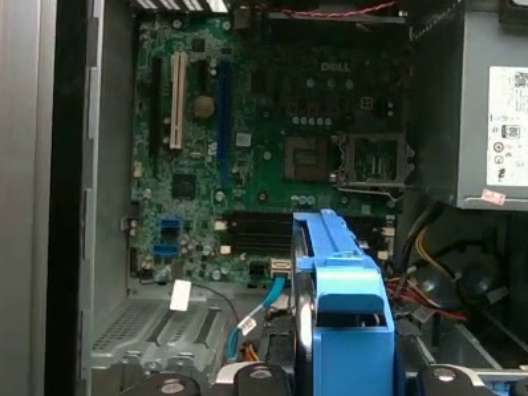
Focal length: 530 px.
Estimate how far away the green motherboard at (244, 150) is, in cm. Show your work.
Physical size ≈ 24.7 cm
Edge pixels: (133, 149), (408, 153)
Apparent size = √((408 - 133)² + (153 - 149)²) = 275 px
Depth = focal length · physical size / apparent size = 530 · 24.7 / 275 = 47.6 cm
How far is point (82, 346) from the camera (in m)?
0.326
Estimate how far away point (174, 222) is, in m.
0.471
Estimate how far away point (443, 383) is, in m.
0.108
